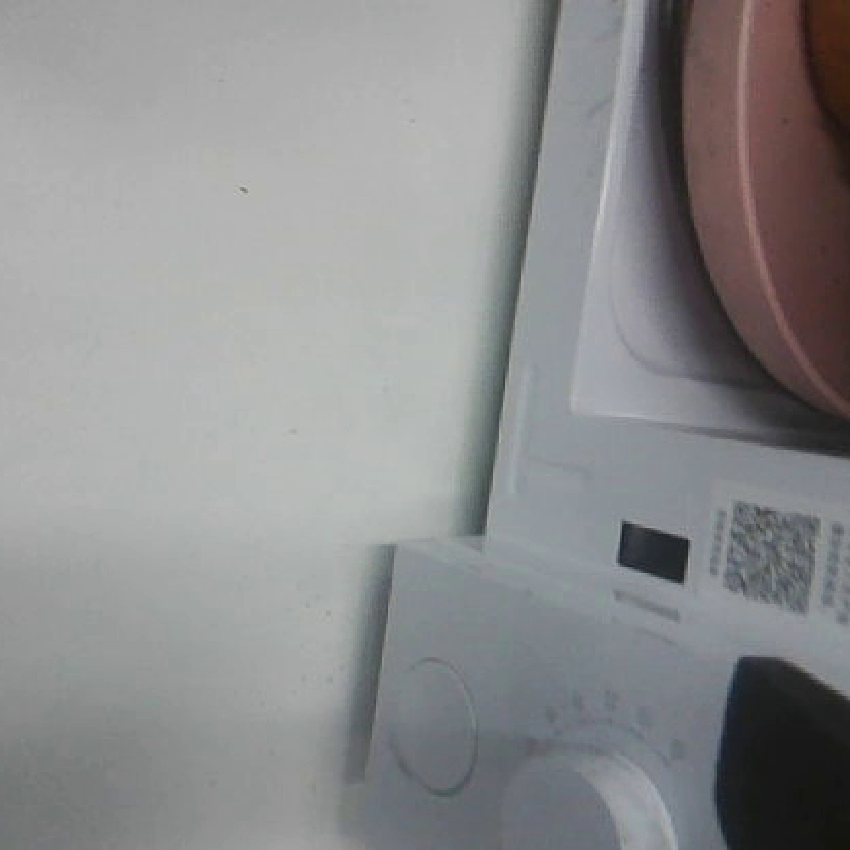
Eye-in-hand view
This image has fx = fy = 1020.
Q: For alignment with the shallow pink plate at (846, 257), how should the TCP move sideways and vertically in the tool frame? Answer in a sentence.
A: Aligning the claw with the shallow pink plate at (846, 257) in the end effector's frame takes 16.9 cm right and 1.4 cm up.
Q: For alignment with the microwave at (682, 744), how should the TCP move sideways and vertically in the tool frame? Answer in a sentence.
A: Aligning the claw with the microwave at (682, 744) in the end effector's frame takes 7.6 cm right and 6.4 cm down.
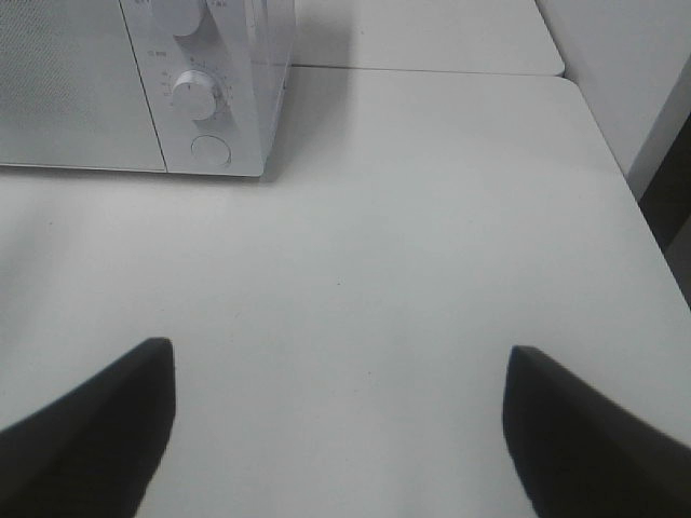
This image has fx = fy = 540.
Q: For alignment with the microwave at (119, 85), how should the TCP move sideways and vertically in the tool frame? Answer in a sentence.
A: Aligning the claw with the microwave at (119, 85) in the end effector's frame takes 18.1 cm left and 3.1 cm up.
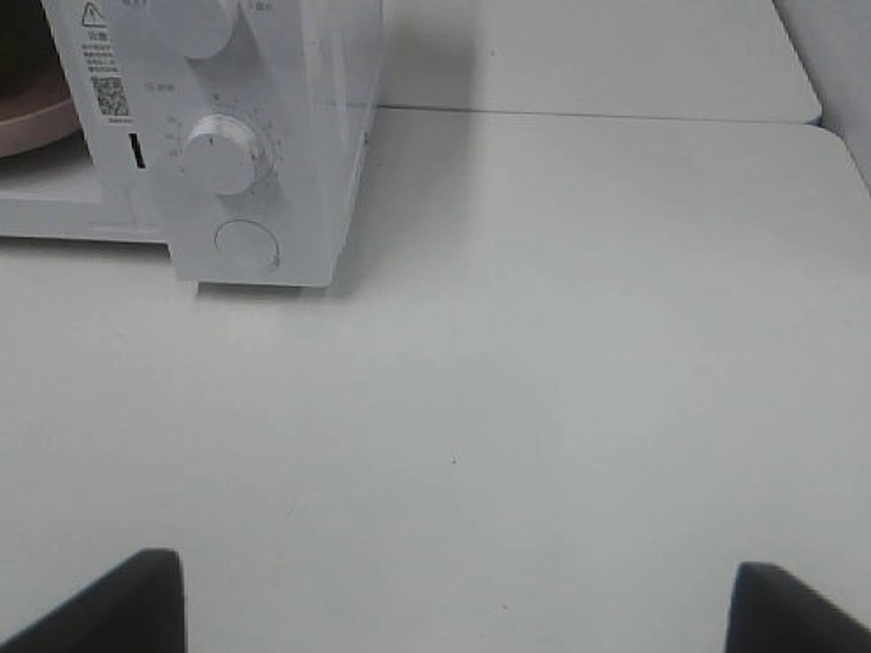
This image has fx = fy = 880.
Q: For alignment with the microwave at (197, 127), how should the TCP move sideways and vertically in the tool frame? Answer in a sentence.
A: Aligning the claw with the microwave at (197, 127) in the end effector's frame takes 12.6 cm left and 3.8 cm up.
